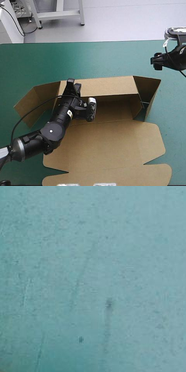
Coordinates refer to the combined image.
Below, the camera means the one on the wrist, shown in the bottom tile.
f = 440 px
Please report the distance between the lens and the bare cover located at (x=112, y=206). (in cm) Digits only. 40.1
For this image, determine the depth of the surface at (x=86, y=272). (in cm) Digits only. 38.6
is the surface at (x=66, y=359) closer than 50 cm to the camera Yes
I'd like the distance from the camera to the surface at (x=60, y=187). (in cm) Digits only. 40.1
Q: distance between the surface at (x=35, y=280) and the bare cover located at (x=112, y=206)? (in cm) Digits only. 9.7
